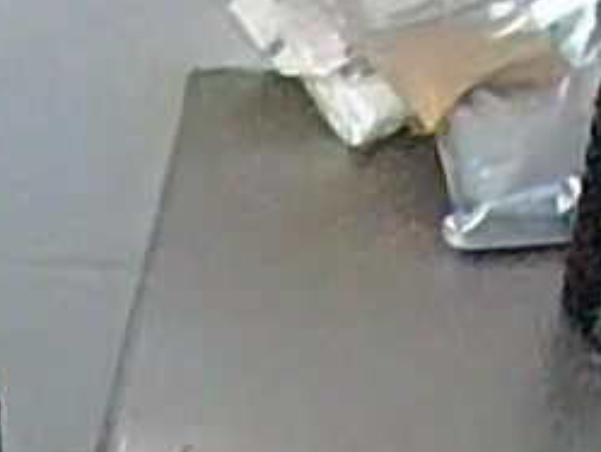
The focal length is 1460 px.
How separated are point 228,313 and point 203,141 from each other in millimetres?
148

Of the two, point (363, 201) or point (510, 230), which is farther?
point (363, 201)

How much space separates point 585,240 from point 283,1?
13.98 inches

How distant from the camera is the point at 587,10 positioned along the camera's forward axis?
1.163 m

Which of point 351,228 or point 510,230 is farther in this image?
point 351,228

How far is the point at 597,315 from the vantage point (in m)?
0.964

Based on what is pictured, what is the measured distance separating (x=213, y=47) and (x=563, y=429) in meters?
0.470

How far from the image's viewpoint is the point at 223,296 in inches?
47.94

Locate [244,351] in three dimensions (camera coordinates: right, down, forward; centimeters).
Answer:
(-4.6, 10.5, 123.2)

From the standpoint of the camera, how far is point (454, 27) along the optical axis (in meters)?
1.199

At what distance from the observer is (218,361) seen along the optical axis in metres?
1.232

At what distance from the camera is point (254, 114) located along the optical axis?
114.4cm

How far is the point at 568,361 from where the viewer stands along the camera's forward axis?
100.9cm

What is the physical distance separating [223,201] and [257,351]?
13.3cm

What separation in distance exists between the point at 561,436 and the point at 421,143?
247 mm

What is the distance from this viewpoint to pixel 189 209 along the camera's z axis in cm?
121.0

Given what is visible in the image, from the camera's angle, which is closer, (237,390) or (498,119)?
(498,119)

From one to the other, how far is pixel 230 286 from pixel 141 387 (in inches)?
4.47

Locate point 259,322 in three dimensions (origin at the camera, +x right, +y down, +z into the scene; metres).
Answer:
(-0.034, 0.080, 1.223)

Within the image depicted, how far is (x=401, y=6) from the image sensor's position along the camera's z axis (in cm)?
115.3

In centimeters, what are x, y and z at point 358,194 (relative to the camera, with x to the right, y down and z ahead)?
(4.6, -2.5, 115.9)
